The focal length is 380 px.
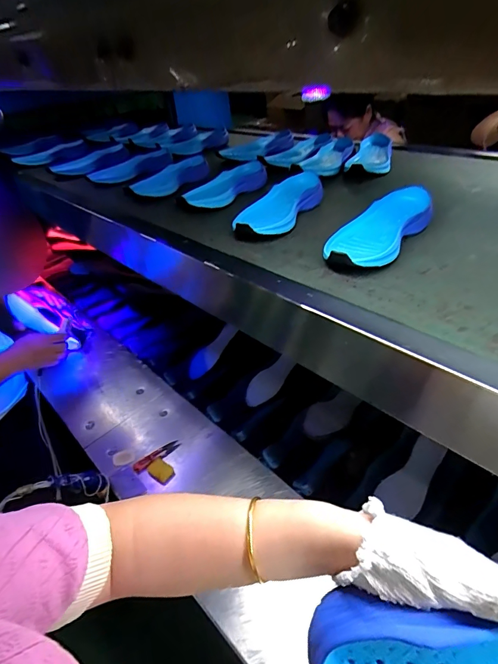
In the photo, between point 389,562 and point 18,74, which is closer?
point 389,562

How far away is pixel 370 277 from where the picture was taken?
0.497m

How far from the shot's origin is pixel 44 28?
1.319 feet

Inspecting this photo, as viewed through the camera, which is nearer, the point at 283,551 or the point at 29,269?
the point at 283,551

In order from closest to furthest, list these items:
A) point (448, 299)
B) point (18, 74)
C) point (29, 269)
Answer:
point (448, 299) → point (18, 74) → point (29, 269)

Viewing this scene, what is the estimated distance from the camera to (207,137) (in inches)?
49.35

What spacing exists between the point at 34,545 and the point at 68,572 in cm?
3.2

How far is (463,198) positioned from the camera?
0.707 m

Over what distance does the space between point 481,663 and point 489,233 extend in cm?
53.9

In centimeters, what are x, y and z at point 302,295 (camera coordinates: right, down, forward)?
(6.6, -4.4, 46.5)

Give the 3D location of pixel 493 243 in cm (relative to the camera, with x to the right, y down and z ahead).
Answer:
(35.3, -12.8, 54.7)

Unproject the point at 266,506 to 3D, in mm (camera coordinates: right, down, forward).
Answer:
(14, 142, 308)

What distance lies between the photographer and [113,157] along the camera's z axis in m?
1.109

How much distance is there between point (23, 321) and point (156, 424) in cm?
50.0

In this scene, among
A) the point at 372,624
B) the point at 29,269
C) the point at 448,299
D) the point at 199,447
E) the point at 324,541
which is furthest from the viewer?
the point at 29,269

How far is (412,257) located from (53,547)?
518 millimetres

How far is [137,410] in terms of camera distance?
911 mm

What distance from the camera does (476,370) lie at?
1.116 feet

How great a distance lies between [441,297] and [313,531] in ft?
1.015

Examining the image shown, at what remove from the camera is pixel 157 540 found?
291 mm

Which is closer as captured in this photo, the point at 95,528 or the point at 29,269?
the point at 95,528

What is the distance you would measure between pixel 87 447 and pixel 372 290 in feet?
2.310

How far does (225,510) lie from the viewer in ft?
1.008
